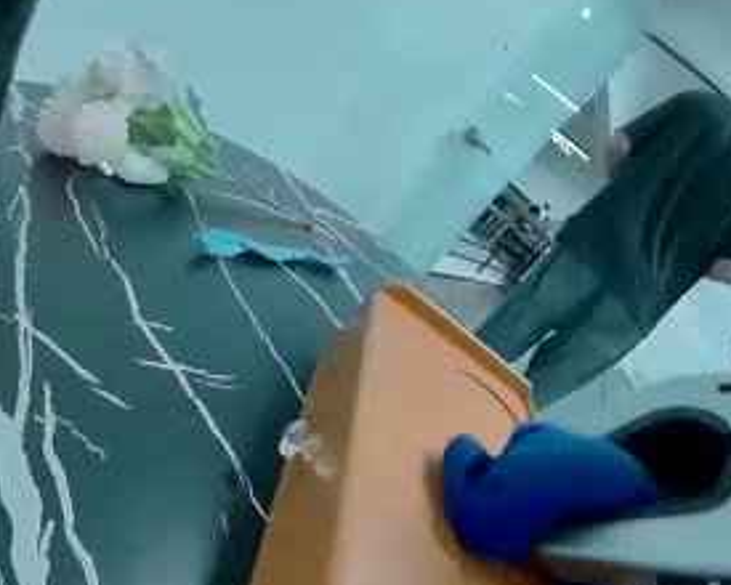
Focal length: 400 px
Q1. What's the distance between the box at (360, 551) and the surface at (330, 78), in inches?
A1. 57.2 in

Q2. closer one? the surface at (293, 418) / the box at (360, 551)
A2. The box at (360, 551)

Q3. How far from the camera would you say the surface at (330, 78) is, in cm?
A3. 132.3 cm

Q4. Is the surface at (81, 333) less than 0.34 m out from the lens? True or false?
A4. True

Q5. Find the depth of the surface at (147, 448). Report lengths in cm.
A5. 15.3 cm

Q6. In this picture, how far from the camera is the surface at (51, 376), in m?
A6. 0.153 m

